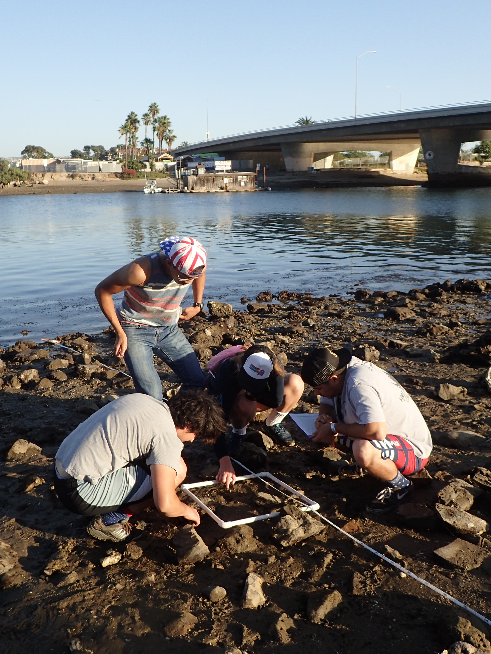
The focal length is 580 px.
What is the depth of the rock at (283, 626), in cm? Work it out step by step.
Endpoints: (286, 613), (278, 642)
Real size ≈ 15.6 cm
Size in the image = √((286 − 278)² + (642 − 613)²) = 30 px
Distance = focal length × real size ÷ size in the image = 580 × 15.6 ÷ 30 = 301.6 cm
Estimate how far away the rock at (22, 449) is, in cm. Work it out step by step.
Endpoints: (8, 450), (41, 450)
Real size ≈ 29.2 cm
Size in the image = 41 − 8 = 33 px
Distance = focal length × real size ÷ size in the image = 580 × 29.2 ÷ 33 = 513.2 cm
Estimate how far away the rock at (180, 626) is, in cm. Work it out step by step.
Endpoints: (166, 636), (193, 615)
Real size ≈ 18.2 cm
Size in the image = √((193 − 166)² + (636 − 615)²) = 34 px
Distance = focal length × real size ÷ size in the image = 580 × 18.2 ÷ 34 = 310.5 cm
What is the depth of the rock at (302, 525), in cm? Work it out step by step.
Endpoints: (283, 506), (321, 531)
Real size ≈ 29.6 cm
Size in the image = √((321 − 283)² + (531 − 506)²) = 45 px
Distance = focal length × real size ÷ size in the image = 580 × 29.6 ÷ 45 = 381.5 cm
